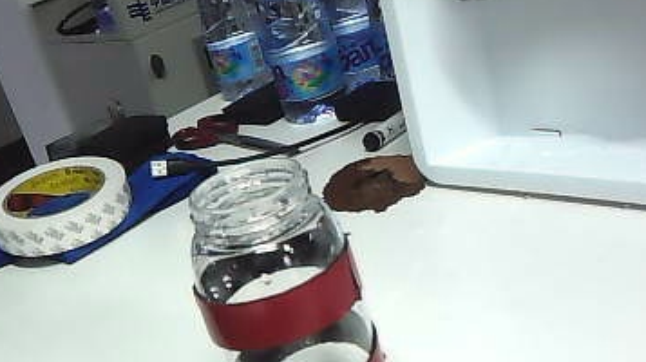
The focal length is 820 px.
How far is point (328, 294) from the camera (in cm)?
29.4
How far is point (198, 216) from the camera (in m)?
0.301
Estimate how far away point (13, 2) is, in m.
2.589
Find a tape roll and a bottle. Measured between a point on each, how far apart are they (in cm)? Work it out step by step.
Tape roll: at (24, 234), depth ≈ 62.7 cm
Bottle: at (303, 57), depth ≈ 73.8 cm
Difference across the image ≈ 26.9 cm
Depth difference = 73.8 − 62.7 = 11.1 cm
Distance = √(difference across the image² + depth difference²) = √(26.9² + 11.1²) = 29.1 cm
